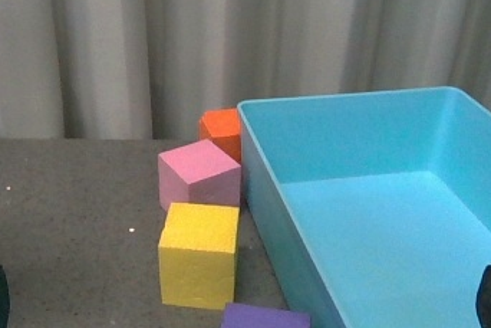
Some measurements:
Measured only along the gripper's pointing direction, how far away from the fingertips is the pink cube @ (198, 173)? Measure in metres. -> 0.37 m.
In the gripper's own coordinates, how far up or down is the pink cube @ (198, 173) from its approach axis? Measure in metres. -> 0.21 m down.
